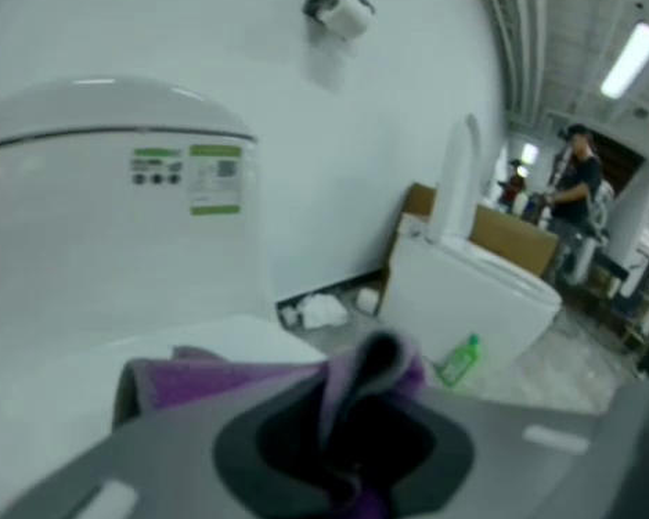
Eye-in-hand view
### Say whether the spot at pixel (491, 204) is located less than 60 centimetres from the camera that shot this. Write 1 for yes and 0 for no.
0

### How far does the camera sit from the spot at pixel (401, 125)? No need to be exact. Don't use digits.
eighty centimetres

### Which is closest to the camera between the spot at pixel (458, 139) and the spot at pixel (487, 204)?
the spot at pixel (458, 139)

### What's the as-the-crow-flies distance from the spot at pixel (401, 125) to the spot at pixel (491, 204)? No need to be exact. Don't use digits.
sixty-four centimetres

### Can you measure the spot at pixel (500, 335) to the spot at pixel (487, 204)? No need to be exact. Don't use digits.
seventy-one centimetres

